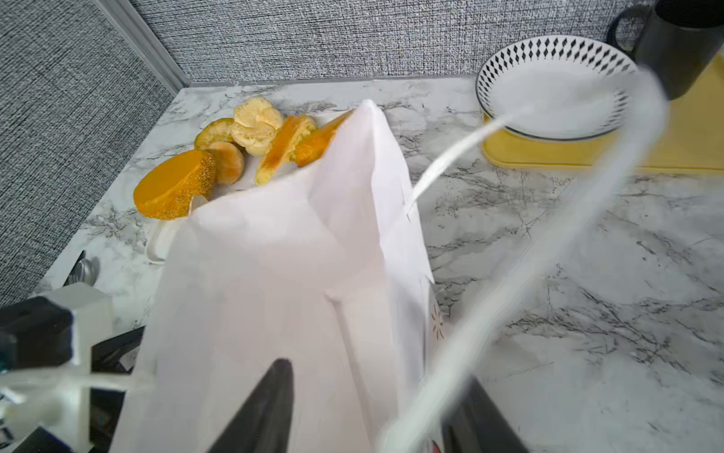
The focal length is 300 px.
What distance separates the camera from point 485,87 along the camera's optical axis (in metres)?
0.462

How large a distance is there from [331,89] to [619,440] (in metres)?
0.627

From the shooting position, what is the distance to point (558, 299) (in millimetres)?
337

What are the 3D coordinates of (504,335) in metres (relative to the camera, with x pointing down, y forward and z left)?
(0.108, 0.335, -0.154)

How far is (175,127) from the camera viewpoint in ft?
2.194

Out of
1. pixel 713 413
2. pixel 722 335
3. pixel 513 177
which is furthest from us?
pixel 513 177

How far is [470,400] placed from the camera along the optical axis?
77mm

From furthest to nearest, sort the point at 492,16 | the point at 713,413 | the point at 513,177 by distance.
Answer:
the point at 492,16 → the point at 513,177 → the point at 713,413

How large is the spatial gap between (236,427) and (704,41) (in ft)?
1.853

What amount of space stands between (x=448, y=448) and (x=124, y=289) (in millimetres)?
578

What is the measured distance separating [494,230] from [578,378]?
16.4 centimetres

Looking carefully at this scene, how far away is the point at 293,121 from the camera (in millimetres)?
507

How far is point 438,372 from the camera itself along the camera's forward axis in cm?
9.5

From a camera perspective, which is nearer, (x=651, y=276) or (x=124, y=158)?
(x=651, y=276)

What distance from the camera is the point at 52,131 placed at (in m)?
0.543

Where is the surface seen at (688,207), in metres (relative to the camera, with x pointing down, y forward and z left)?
(-0.022, 0.348, -0.378)

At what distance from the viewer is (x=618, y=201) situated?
36.9 centimetres

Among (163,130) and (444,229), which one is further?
(163,130)

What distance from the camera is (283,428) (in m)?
0.089

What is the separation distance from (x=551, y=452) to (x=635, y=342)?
131mm

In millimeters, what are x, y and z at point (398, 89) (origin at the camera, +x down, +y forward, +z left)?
(-248, 567, -70)

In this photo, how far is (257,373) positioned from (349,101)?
1.613ft
